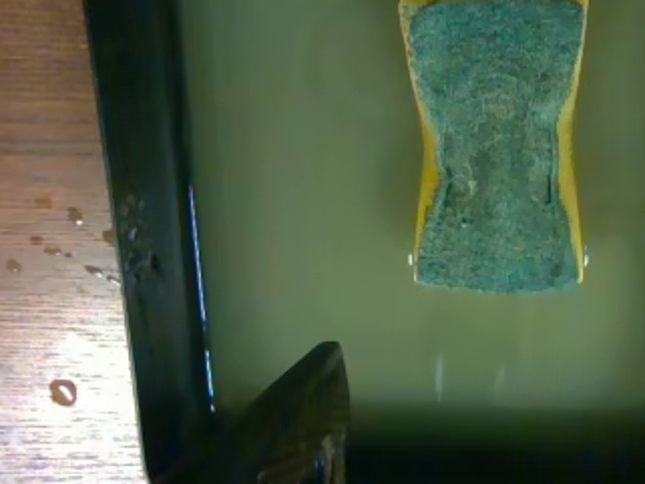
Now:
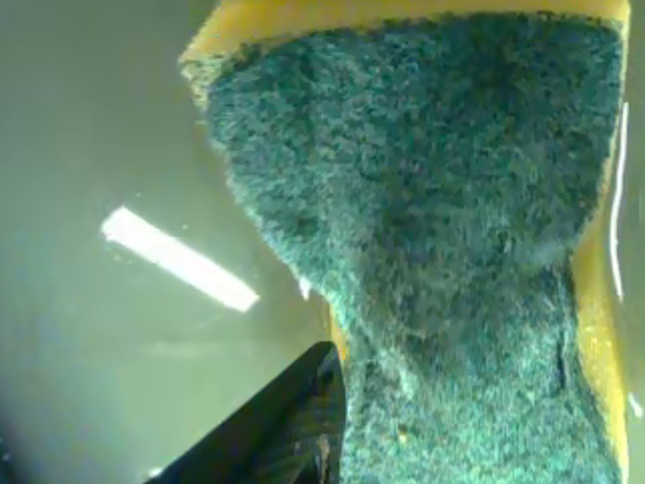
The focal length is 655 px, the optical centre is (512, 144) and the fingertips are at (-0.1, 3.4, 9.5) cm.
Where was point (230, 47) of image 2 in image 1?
[421, 1]
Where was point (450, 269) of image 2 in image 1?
[504, 106]
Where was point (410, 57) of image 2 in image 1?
[499, 7]
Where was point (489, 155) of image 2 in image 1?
[526, 56]
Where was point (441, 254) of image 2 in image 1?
[501, 98]
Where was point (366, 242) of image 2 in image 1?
[466, 97]
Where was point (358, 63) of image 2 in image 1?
[476, 9]
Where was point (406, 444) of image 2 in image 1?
[465, 230]
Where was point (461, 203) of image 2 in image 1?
[513, 75]
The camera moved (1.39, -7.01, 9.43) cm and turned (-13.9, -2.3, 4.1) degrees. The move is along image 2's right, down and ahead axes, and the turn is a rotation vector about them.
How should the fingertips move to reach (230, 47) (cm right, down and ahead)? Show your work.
Same point in image 1: (421, 1)
Lens distortion: small
With the camera's turn undone = (421, 1) rotated by (13.9, 2.3, -4.1) degrees = (424, -170)
Parallax in y = -170 - 47 = -217 px
Pixels from centre = -170 - 144 = -314 px
Depth = (focal length * move down - pixels from centre * move ahead) / parallax = (655 * (-7.01) - (-314) * 9.43) / (-217) = (-4591.55 - (-2961.02)) / (-217) = -1630.53 / (-217) = 7.5 cm
Right of the camera = (x - centre x) * depth / focal length = (230 - 512) * 7.5 / 655 = -3.2 cm
Down from the camera = (y - centre y) * depth / focal length = (47 - 144) * 7.5 / 655 = -1.1 cm
Offset = (right, down, depth) - fingertips = (-3.2, -1.1, 7.5) - (-0.1, 3.4, 9.5) = (-3.1, -4.5, -2.0) cm
Is that point where the fingertips would close? no
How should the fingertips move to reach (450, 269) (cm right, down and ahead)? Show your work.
Same point in image 1: (504, 106)
Lens distortion: small
With the camera's turn undone = (504, 106) rotated by (13.9, 2.3, -4.1) degrees = (522, -59)
Parallax in y = -59 - 269 = -328 px
Pixels from centre = -59 - 144 = -203 px
Depth = (focal length * move down - pixels from centre * move ahead) / parallax = (655 * (-7.01) - (-203) * 9.43) / (-328) = (-4591.55 - (-1914.29)) / (-328) = -2677.26 / (-328) = 8.2 cm
Right of the camera = (x - centre x) * depth / focal length = (450 - 512) * 8.2 / 655 = -0.8 cm
Down from the camera = (y - centre y) * depth / focal length = (269 - 144) * 8.2 / 655 = 1.6 cm
Offset = (right, down, depth) - fingertips = (-0.8, 1.6, 8.2) - (-0.1, 3.4, 9.5) = (-0.7, -1.8, -1.3) cm
Is that point where the fingertips would close? no
